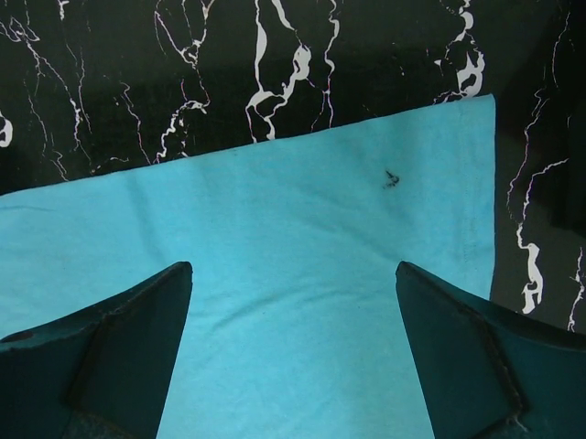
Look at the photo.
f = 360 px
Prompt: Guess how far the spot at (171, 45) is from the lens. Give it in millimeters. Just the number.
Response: 230

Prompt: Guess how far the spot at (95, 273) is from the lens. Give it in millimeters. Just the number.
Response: 270

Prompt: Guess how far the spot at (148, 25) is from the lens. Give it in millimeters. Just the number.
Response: 228

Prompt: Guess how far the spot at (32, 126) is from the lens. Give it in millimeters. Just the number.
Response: 248

